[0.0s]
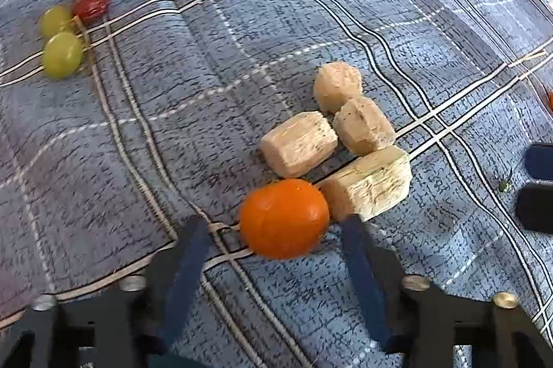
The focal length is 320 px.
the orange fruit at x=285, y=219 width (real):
3.5 centimetres.
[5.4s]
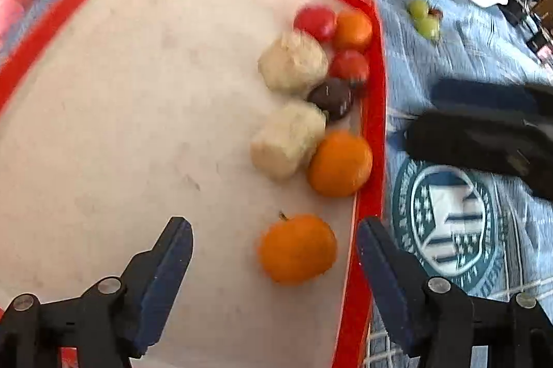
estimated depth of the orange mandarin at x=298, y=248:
12.7 centimetres.
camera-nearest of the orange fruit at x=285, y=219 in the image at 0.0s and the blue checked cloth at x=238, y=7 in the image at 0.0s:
The orange fruit.
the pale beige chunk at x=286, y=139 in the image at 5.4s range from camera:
15.9 centimetres.
